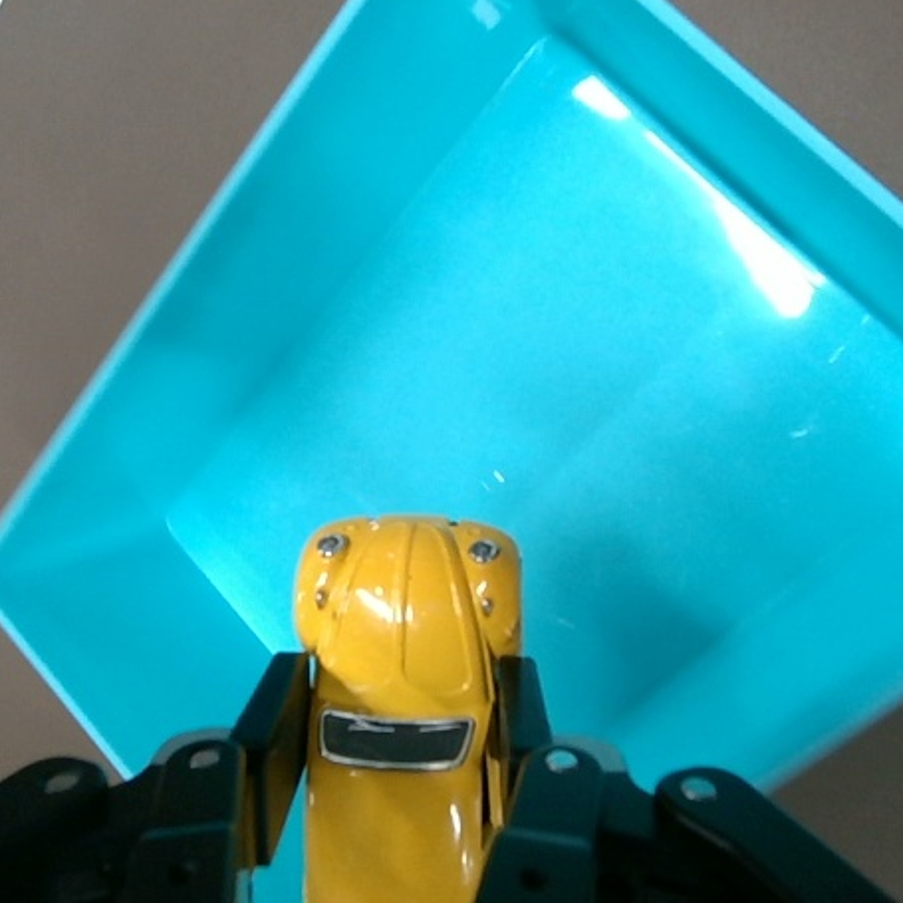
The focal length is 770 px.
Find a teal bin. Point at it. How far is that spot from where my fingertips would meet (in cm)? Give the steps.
Where the fingertips would meet: pixel (402, 726), depth ≈ 16.4 cm
Teal bin: pixel (530, 276), depth ≈ 31.9 cm
Forward = object depth − fingertip depth = 31.9 − 16.4 = 15.5 cm
Right of the fingertips ≈ 4.4 cm
Down from the fingertips ≈ -12.8 cm
Total distance = √(forward² + right² + down²) = √(15.5² + 4.4² + (-12.8)²) = 20.6 cm
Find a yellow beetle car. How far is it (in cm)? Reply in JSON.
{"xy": [407, 600], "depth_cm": 15.0}
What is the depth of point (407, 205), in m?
0.333
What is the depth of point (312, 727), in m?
0.150
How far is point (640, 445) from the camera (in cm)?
31.2
